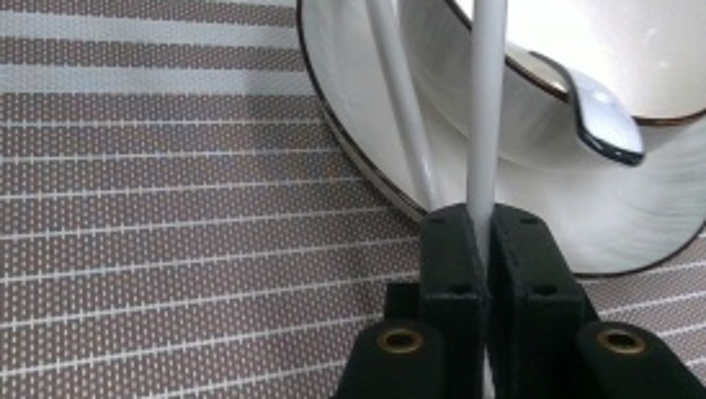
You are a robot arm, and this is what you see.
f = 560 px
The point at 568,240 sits twenty centimetres from the camera.
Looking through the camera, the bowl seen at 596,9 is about twenty-one centimetres away.
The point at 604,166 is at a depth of seventeen centimetres.
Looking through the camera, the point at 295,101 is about twenty-one centimetres away.
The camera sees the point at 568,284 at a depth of seven centimetres.
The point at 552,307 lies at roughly six centimetres from the camera.
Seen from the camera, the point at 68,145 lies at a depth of eighteen centimetres.
